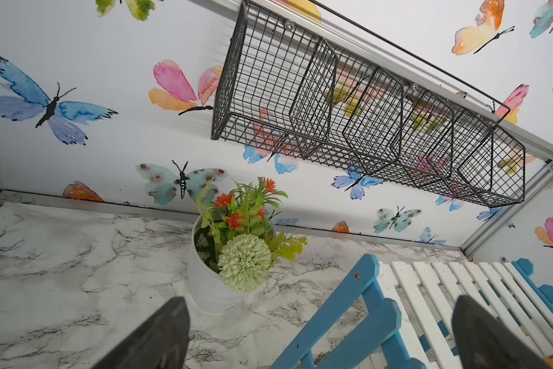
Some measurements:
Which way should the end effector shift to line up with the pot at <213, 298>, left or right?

left

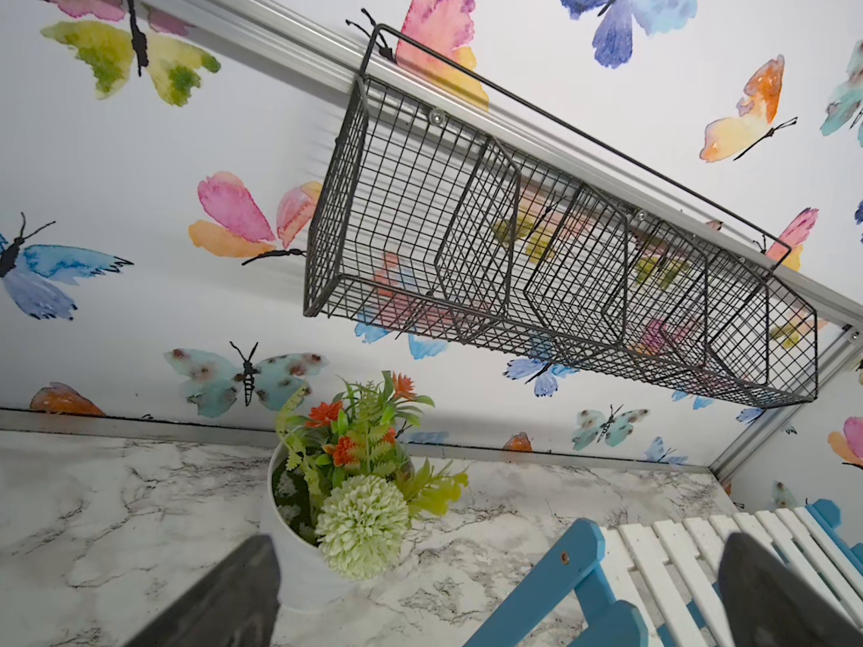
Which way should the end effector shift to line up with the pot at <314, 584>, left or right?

left

